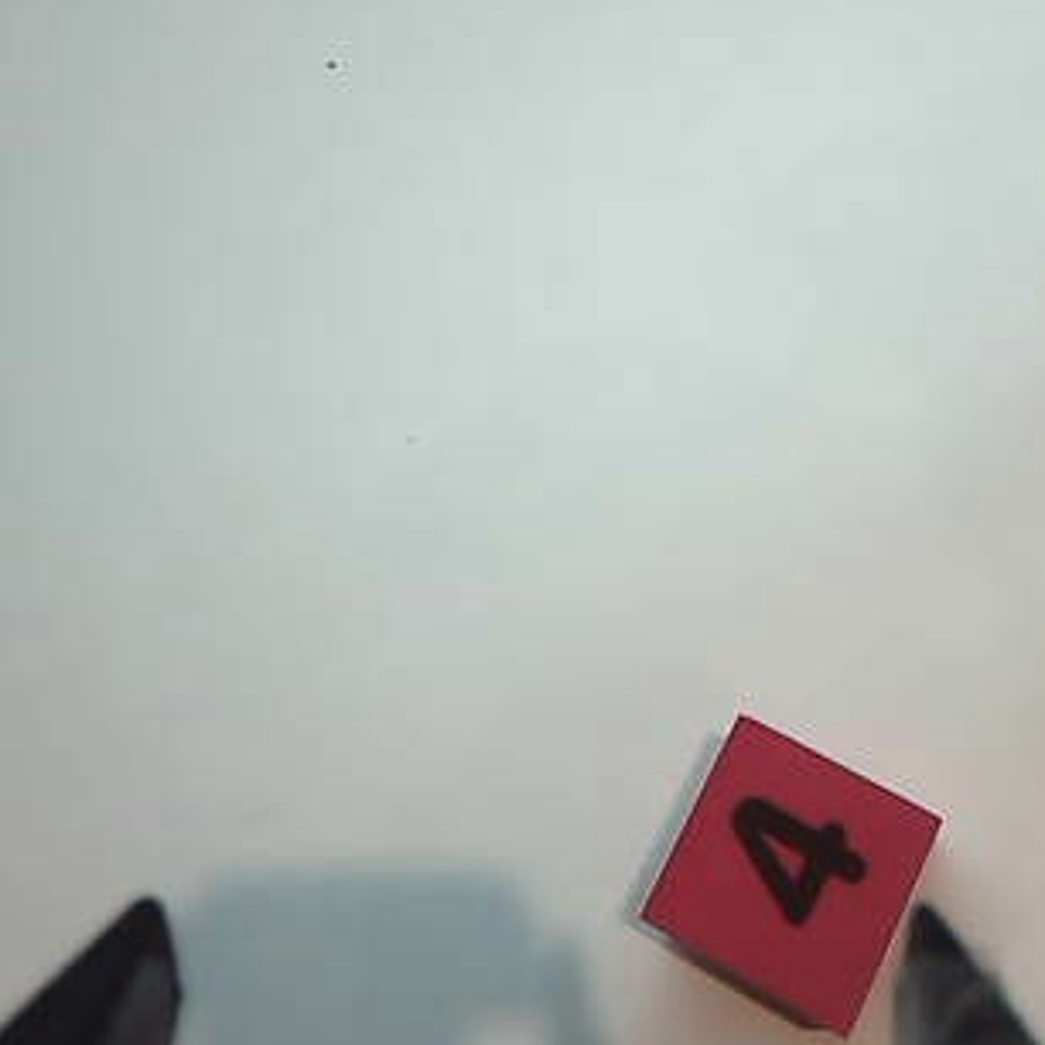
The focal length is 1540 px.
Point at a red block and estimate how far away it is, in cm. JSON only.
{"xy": [793, 865], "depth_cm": 34.4}
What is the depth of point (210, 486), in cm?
44.8
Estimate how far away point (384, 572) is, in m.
0.432
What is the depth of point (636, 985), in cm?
38.5
